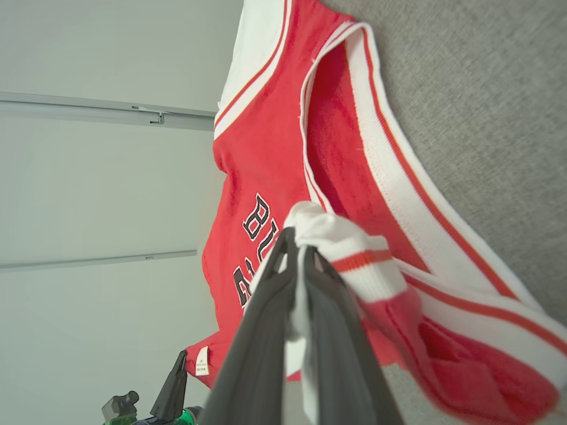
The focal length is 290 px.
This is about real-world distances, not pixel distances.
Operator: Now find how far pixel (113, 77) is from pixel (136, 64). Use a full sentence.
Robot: The direct distance between pixel (136, 64) and pixel (113, 77) works out to 57mm.
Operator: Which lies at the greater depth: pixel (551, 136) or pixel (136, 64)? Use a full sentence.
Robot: Of pixel (551, 136) and pixel (136, 64), the one with the larger depth is pixel (136, 64).
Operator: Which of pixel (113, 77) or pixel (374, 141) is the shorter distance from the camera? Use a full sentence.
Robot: Between pixel (113, 77) and pixel (374, 141), the one closer to the camera is pixel (374, 141).
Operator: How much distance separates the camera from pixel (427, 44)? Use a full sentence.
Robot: From the look of it, pixel (427, 44) is 98mm from the camera.
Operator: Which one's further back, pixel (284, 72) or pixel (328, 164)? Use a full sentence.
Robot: Looking at pixel (284, 72) and pixel (328, 164), the one further back is pixel (284, 72).
